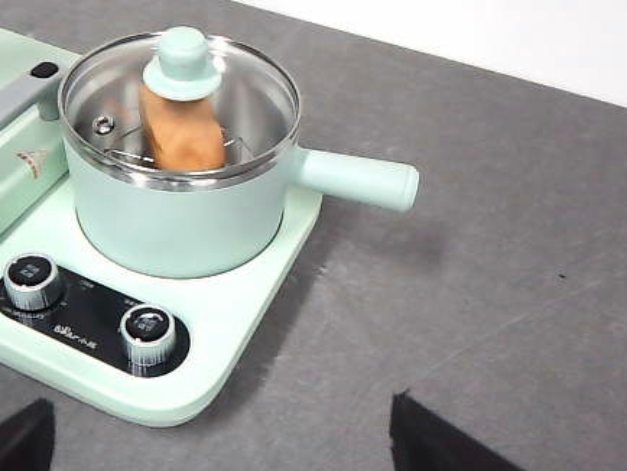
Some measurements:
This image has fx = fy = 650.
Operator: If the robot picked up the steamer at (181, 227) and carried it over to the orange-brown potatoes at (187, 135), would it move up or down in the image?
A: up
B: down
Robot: A
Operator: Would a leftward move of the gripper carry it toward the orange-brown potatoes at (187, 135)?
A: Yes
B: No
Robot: A
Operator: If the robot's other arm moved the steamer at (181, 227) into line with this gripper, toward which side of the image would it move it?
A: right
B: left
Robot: A
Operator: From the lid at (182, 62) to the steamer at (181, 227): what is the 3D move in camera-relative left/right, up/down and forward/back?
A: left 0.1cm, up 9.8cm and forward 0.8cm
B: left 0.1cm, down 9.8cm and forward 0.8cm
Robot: B
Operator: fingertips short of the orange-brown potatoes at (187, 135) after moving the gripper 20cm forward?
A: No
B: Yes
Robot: B
